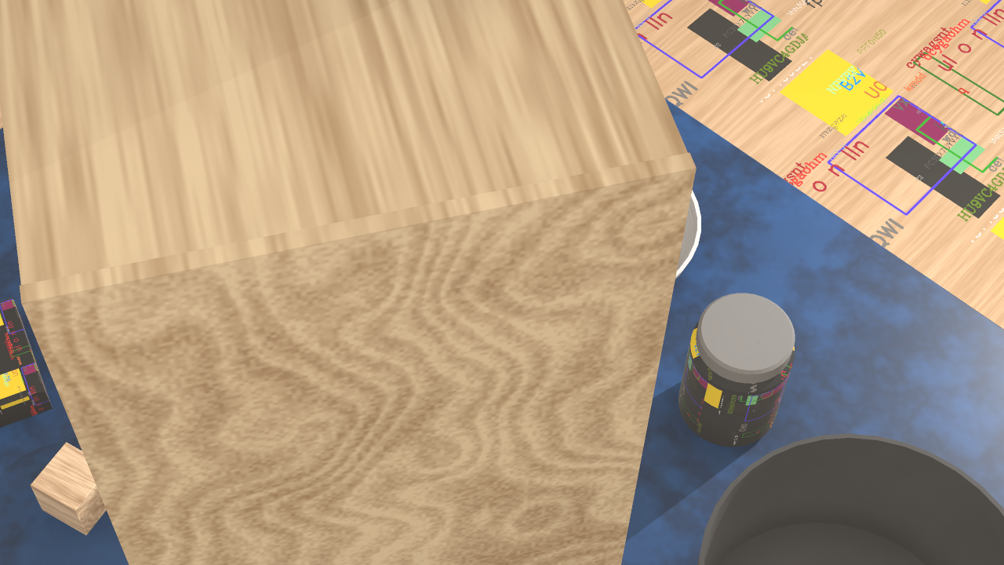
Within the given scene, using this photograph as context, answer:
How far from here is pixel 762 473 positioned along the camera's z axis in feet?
3.221

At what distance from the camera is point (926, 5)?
2351 millimetres

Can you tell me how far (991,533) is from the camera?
3.184 ft

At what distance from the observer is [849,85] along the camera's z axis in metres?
2.257

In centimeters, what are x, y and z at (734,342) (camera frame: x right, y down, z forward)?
(15.2, 3.9, 103.6)

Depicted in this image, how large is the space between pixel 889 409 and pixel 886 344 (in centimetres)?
5.5

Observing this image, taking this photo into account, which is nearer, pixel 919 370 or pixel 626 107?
pixel 626 107

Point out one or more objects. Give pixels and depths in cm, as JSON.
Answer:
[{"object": "cube", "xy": [69, 490], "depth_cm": 103.5}]

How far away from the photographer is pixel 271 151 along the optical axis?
1.898ft

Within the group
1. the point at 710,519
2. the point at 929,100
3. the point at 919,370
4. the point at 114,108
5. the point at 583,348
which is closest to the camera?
the point at 114,108

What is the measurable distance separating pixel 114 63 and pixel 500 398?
0.691 feet

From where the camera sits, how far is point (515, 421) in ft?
2.283

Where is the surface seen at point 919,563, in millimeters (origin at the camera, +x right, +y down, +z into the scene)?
(277, 186, 1053)

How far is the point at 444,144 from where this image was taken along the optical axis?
58.2 centimetres

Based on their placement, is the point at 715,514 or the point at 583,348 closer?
the point at 583,348

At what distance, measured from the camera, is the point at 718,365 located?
1.030 metres

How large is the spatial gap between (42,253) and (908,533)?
67.4 centimetres

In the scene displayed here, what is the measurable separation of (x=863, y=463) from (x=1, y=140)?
2.317ft
